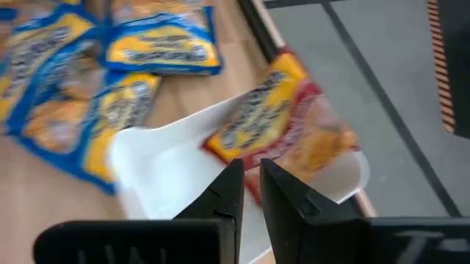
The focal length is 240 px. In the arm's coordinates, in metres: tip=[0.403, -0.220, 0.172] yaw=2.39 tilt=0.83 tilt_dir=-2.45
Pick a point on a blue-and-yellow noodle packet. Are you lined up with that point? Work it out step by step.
Blue-and-yellow noodle packet: pixel (162, 36)
Where the gripper would land, going straight down: (221, 217)
Offset right in the picture ≈ -0.081 m
Offset up in the picture ≈ 0.199 m
Picture right, in the arm's axes = (cos(yaw), sin(yaw)) = (cos(2.39), sin(2.39)) = (-0.731, 0.683)
Picture up, in the arm's axes = (-sin(yaw), cos(yaw)) = (-0.683, -0.731)
Move = offset right × picture right + offset up × picture up = -0.081 × (-0.731, 0.683) + 0.199 × (-0.683, -0.731) = (-0.077, -0.201) m
Goal = tip + move = (0.403, -0.220) + (-0.077, -0.201) = (0.326, -0.421) m
Length of the move = √((-0.077)² + (-0.201)²) = 0.215 m
Lined up (within 0.02 m)? 0.215 ≥ 0.02, so no
